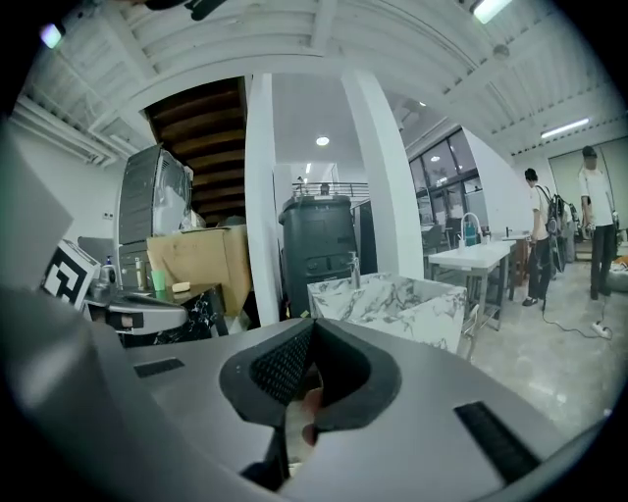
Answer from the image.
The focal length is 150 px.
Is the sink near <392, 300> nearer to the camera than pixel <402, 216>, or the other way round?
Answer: The sink near <392, 300>, it seems.
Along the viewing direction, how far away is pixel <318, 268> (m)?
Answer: 1.027 meters from the camera.
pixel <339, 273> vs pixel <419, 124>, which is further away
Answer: Pixel <419, 124> is the farther one.
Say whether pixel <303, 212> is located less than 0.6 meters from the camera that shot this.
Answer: No.
